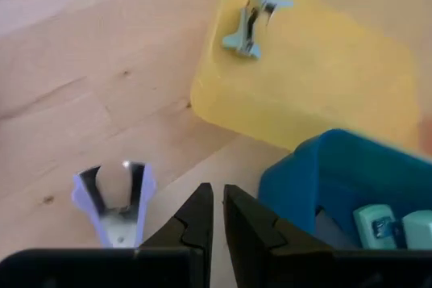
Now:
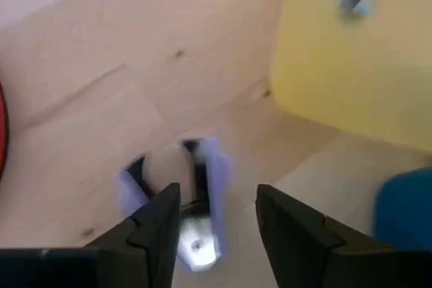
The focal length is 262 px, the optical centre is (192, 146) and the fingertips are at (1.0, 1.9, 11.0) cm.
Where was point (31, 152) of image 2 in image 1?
[4, 137]
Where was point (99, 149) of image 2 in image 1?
[60, 138]
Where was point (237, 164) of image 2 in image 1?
[162, 154]
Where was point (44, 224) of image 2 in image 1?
[12, 192]
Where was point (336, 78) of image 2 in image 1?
[236, 99]
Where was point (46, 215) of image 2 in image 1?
[14, 186]
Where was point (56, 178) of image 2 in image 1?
[24, 158]
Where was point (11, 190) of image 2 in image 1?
out of view
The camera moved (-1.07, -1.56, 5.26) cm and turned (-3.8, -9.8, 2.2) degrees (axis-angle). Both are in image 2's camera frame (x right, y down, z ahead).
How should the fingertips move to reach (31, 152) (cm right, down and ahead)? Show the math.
Same point in image 1: (4, 137)
Lens distortion: small
Corrected for the turn = (4, 137) rotated by (3.8, 9.8, -2.2) degrees = (64, 127)
Shift in x = 64 − 31 = 33 px
Pixels from centre = 64 − 192 = -128 px
Depth = (focal length × move right − pixels from centre × move ahead) / shift = (262 × (-1.07) − (-128) × 5.26) / 33 = (-280.34 − (-673.28)) / 33 = 392.94 / 33 = 11.9 cm
Right of the camera = (x − centre x) × depth / focal length = (31 − 192) × 11.9 / 262 = -7.3 cm
Down from the camera = (y − centre y) × depth / focal length = (152 − 146) × 11.9 / 262 = 0.3 cm
From the fingertips = (right, down, depth) − fingertips = (-7.3, 0.3, 11.9) − (1.0, 1.9, 11.0) = (-8.3, -1.6, 0.9) cm
Between the fingers? no
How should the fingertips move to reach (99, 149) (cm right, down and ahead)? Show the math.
Same point in image 1: (60, 138)
Lens distortion: small
Corrected for the turn = (60, 138) rotated by (3.8, 9.8, -2.2) degrees = (111, 126)
Shift in y = 126 − 149 = -23 px
Pixels from centre = 126 − 146 = -20 px
Depth = (focal length × move down − pixels from centre × move ahead) / shift = (262 × (-1.56) − (-20) × 5.26) / (-23) = (-408.72 − (-105.2)) / (-23) = -303.52 / (-23) = 13.2 cm
Right of the camera = (x − centre x) × depth / focal length = (99 − 192) × 13.2 / 262 = -4.7 cm
Down from the camera = (y − centre y) × depth / focal length = (149 − 146) × 13.2 / 262 = 0.2 cm
From the fingertips = (right, down, depth) − fingertips = (-4.7, 0.2, 13.2) − (1.0, 1.9, 11.0) = (-5.7, -1.7, 2.2) cm
Between the fingers? no
